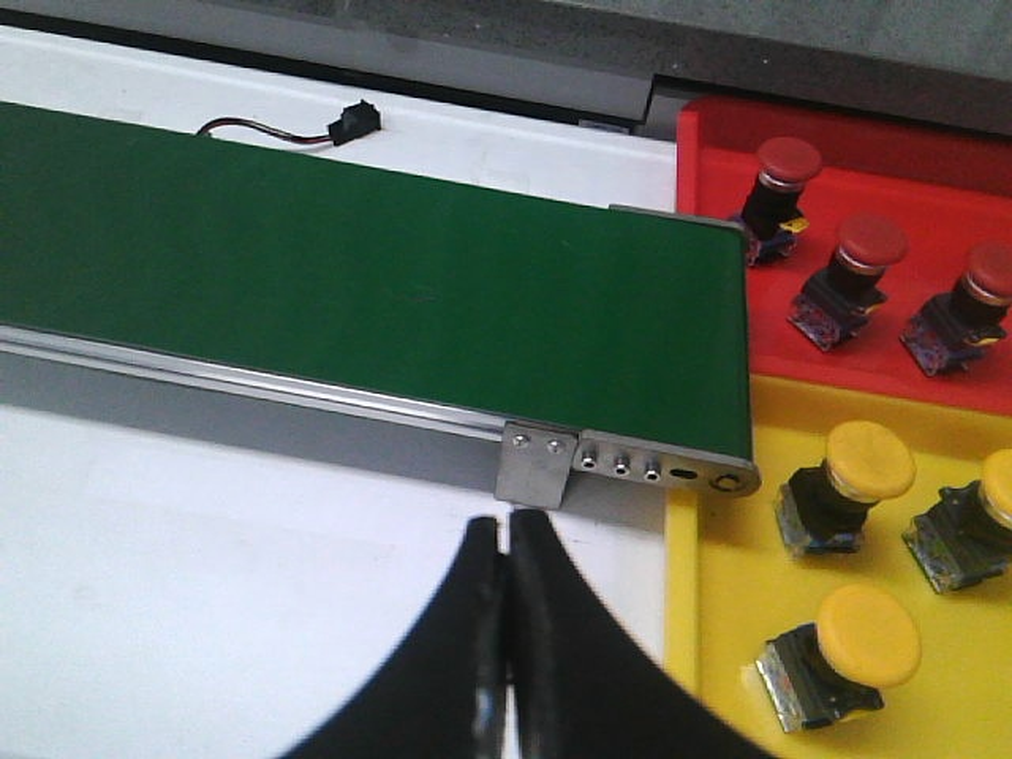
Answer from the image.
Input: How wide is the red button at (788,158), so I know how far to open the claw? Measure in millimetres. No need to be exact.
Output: 36
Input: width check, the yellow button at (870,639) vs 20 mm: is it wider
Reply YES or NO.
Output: YES.
